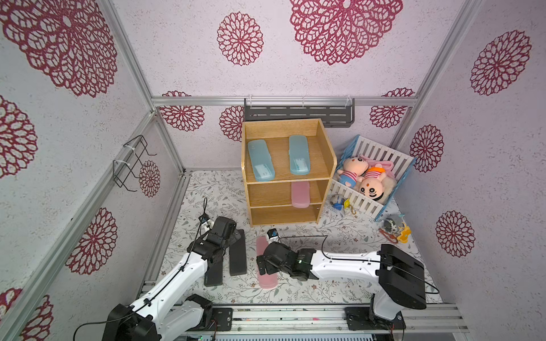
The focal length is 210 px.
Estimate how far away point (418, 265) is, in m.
0.48
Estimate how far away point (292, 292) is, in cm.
81.7
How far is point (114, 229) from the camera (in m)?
0.76
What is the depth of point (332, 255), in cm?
55.2
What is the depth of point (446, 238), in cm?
83.0
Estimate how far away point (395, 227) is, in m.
0.94
